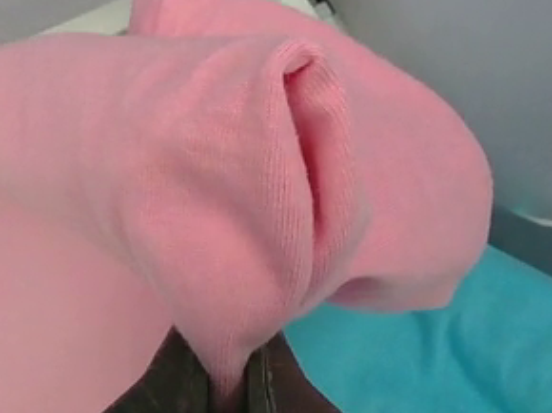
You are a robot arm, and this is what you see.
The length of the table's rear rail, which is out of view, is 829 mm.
1. distance from camera to the pink t-shirt at (183, 196)? (Unit: meters) Round it. Number only.
0.12
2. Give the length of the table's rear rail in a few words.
829 mm
3. Which has the lower depth value, the surface at (389, 263) or the surface at (242, 286)?
surface at (242, 286)
4. How far do you reckon the surface at (242, 286) is from the spot at (488, 368)? (Unit: meters) Round it. Number only.
0.25
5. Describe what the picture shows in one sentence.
A close-up of dark gripper fingers pinching a bunched-up piece of pink fabric, with teal fabric below it and a blurry grey area in the background.
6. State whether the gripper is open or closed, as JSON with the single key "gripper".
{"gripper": "closed"}
7. Note to self: check how much farther the spot at (488, 368) is from the camera than the surface at (139, 179). (Unit: meters) Round it. Number only.
0.21
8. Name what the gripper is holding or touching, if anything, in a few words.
Pink ribbed fabric
